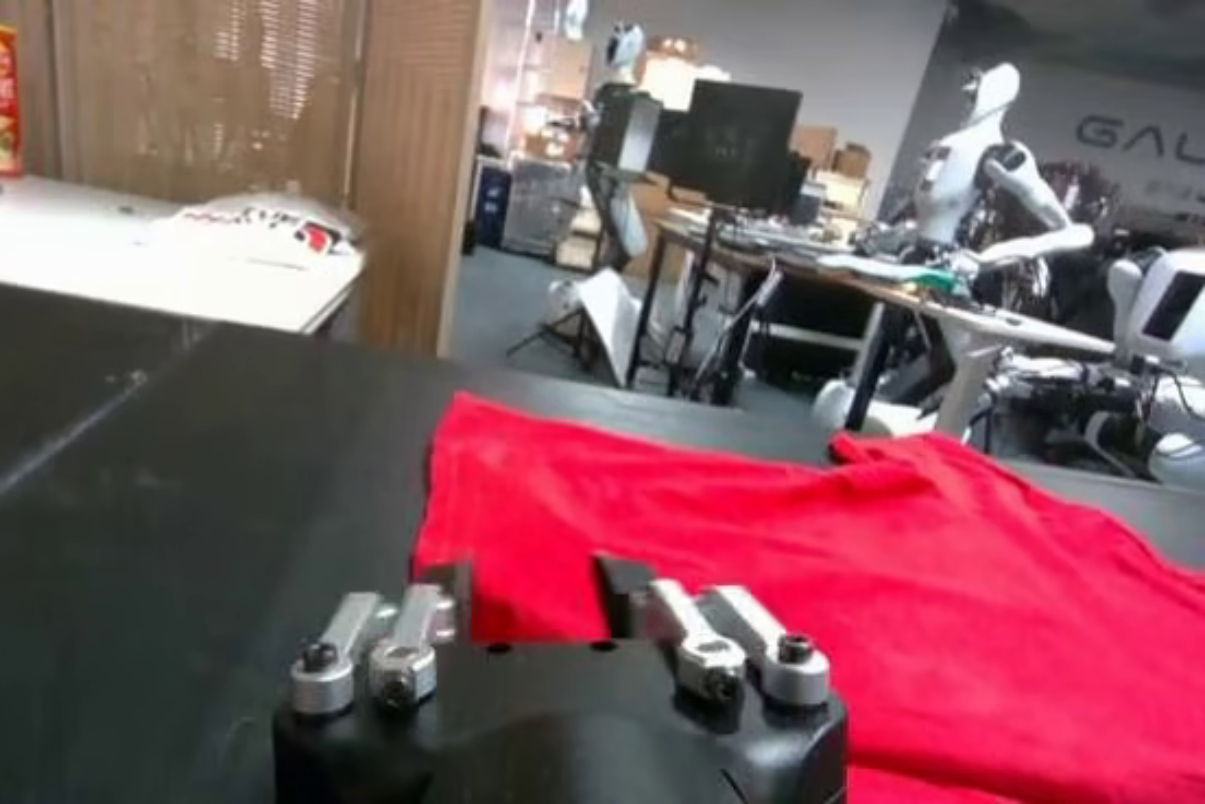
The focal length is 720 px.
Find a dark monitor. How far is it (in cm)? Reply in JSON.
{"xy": [732, 167], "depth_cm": 214.4}
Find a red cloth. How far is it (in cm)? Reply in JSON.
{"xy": [1003, 623], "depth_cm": 36.3}
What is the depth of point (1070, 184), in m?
2.804
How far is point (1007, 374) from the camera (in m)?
1.930
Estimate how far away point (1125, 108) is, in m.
5.957
